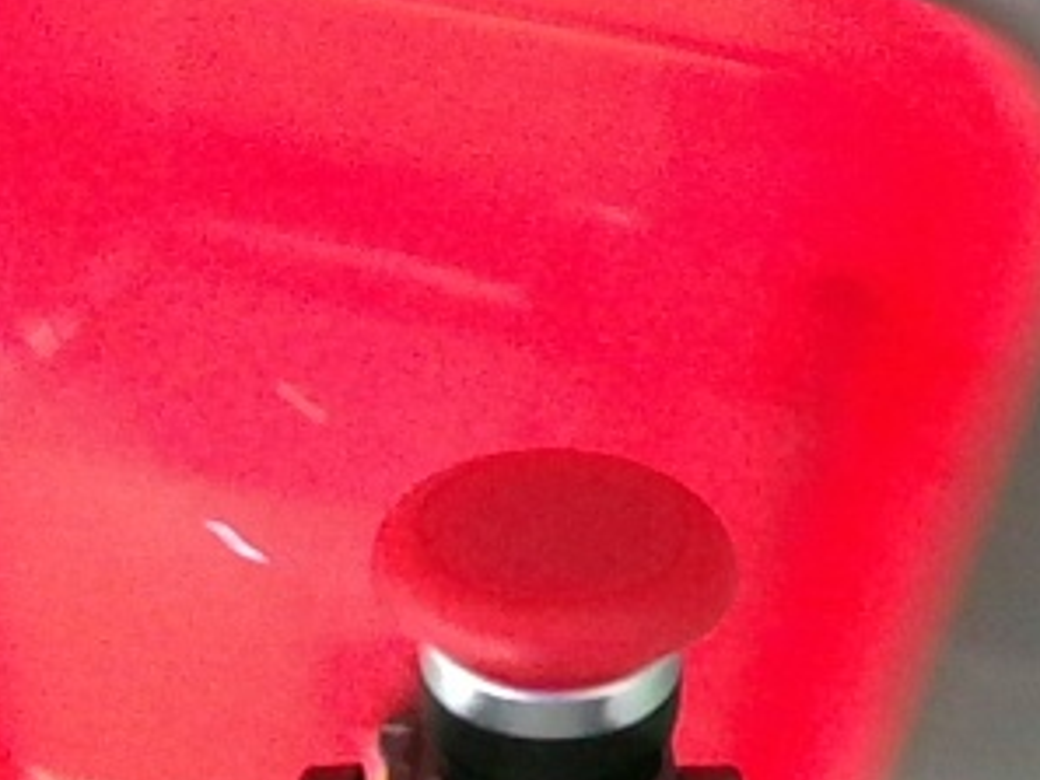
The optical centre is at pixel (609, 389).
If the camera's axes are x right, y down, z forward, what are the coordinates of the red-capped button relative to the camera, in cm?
[-0.6, 1.9, 14.1]
